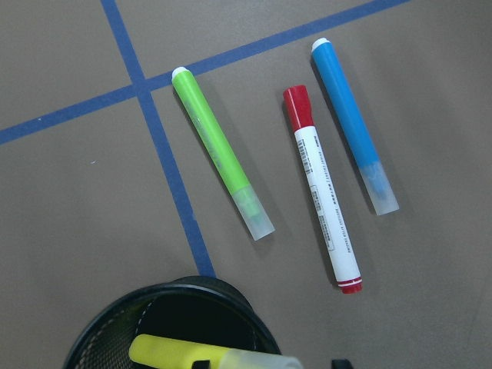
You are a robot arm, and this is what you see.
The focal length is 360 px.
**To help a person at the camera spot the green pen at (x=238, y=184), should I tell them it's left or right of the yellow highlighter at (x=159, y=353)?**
Right

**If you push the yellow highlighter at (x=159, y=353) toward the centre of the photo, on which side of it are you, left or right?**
Left

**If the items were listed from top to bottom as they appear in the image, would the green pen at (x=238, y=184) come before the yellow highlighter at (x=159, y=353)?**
Yes

